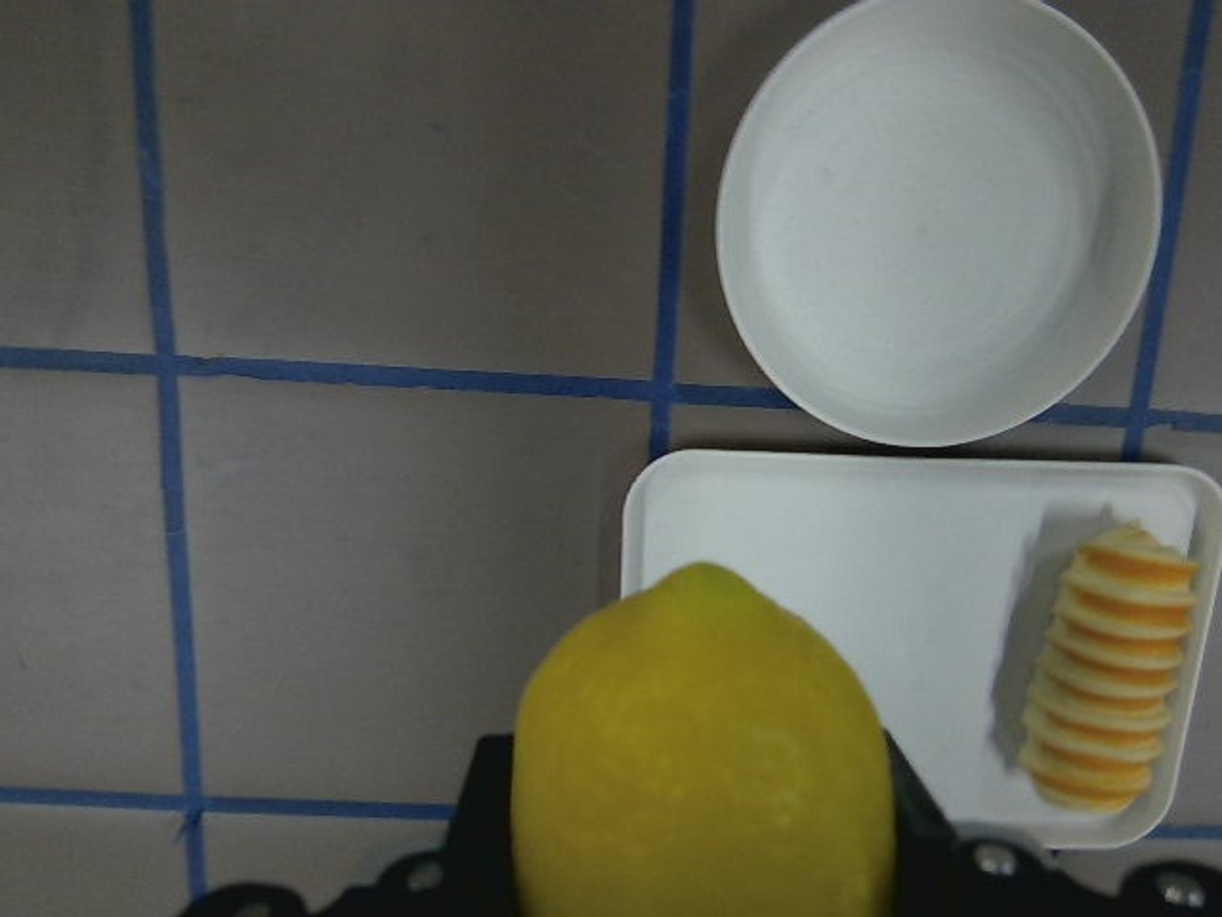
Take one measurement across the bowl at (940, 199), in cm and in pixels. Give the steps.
Physical span ~ 19.8 cm
Edge pixels: (716, 223), (1159, 223)
Span in the image = 1159 - 716 = 443 px
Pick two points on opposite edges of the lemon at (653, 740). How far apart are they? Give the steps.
Physical span ~ 5.6 cm
Edge pixels: (516, 740), (884, 740)
Span in the image = 884 - 516 = 368 px
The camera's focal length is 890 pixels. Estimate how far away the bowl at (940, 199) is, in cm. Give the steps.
Depth = focal length * physical span / span in the image = 890 * 19.8 / 443 = 39.8 cm
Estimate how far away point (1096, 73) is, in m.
0.383
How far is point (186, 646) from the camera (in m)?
0.458
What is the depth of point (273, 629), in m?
0.457
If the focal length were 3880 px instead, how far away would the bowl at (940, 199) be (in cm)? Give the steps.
Depth = focal length * physical span / span in the image = 3880 * 19.8 / 443 = 173.4 cm
